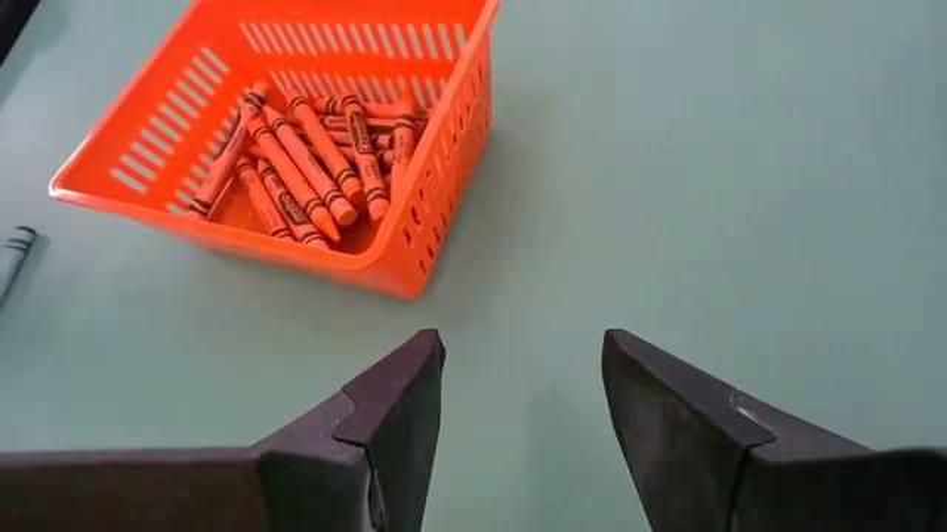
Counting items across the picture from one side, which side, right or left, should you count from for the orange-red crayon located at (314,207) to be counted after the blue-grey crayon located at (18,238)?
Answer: left
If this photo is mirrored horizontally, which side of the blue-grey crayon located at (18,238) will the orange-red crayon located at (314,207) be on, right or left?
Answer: left
